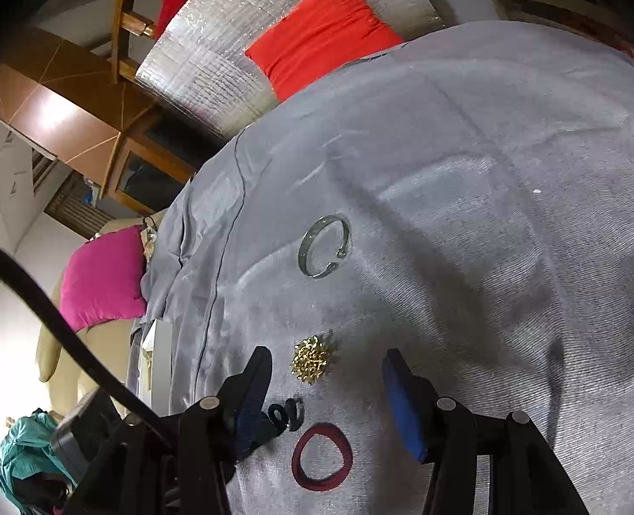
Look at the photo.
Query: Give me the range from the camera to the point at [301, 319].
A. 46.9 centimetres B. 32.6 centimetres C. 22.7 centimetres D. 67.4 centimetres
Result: C
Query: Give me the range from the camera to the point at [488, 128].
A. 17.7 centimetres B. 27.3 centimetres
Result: A
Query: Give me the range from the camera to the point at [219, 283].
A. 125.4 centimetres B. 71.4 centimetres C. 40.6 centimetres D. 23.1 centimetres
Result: C
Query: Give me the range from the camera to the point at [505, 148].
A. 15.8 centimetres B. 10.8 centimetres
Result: A
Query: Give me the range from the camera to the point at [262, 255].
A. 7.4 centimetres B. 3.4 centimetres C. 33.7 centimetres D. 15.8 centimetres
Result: C
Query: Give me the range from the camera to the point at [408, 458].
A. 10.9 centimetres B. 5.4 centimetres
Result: A
